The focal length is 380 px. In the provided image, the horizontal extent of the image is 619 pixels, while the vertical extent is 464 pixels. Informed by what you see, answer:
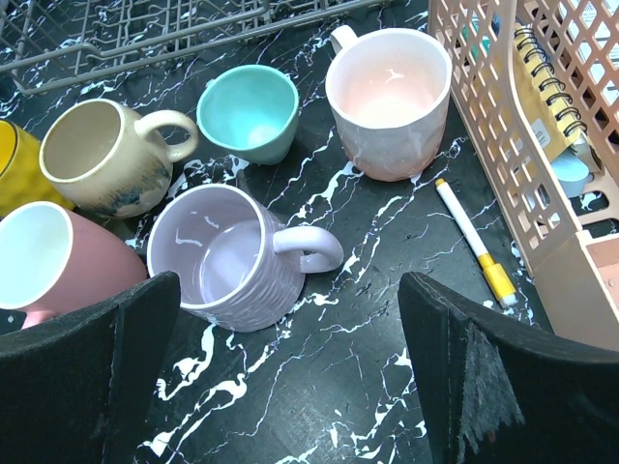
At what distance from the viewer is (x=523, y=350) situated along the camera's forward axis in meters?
0.071

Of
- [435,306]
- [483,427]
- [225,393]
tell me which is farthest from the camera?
[225,393]

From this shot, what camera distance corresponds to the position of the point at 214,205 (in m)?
0.299

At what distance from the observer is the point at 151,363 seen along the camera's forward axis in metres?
0.120

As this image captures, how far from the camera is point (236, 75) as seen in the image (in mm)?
345

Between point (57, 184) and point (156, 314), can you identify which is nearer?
point (156, 314)

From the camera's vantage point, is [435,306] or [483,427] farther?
[435,306]

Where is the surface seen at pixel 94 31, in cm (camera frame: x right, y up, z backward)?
(-29.5, 27.9, -51.4)

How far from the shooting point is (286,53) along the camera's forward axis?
41.7 centimetres

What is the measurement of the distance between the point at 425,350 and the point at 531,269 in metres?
0.202

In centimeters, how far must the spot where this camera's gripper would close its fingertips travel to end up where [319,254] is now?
14.0

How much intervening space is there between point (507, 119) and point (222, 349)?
279 mm

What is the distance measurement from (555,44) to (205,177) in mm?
338

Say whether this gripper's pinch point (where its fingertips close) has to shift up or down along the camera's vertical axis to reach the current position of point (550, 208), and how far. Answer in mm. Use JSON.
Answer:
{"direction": "up", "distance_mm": 33}

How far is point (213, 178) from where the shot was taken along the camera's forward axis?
0.383 meters

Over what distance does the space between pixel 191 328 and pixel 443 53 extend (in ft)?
0.966

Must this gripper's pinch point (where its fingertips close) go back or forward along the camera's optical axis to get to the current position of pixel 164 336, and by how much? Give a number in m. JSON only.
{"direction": "back", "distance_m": 0.018}

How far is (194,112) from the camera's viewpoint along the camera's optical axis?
0.421 metres

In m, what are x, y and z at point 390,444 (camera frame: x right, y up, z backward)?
(0.057, -0.148, -0.267)

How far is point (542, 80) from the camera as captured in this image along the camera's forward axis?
250 millimetres

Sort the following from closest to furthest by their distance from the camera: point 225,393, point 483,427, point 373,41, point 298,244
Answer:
point 483,427 < point 298,244 < point 373,41 < point 225,393

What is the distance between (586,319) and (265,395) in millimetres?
225

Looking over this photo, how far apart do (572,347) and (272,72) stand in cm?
31.9

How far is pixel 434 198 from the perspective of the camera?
32.0cm

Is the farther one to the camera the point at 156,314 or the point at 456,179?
the point at 456,179

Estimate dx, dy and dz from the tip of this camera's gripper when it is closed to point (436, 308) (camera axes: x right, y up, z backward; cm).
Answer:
(4.5, -0.4, 4.0)

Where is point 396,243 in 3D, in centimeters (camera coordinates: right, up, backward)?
(7.1, -0.6, -31.5)
